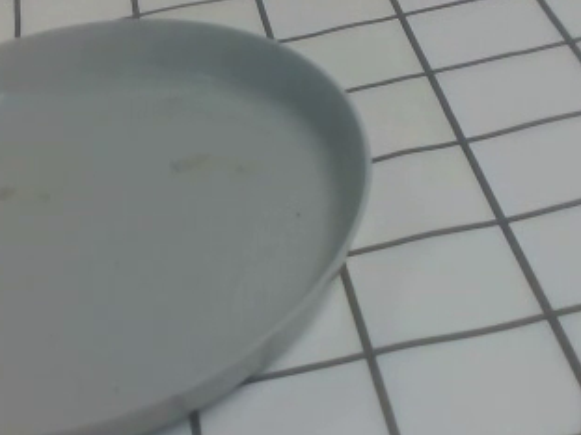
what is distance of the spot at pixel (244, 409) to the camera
Approx. 29.4cm
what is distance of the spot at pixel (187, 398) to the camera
Approx. 28.3cm
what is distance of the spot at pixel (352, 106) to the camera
Approx. 35.7cm
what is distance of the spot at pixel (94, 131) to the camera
Approx. 39.3cm
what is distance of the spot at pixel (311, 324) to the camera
Approx. 31.4cm
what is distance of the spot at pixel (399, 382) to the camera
Approx. 29.4cm
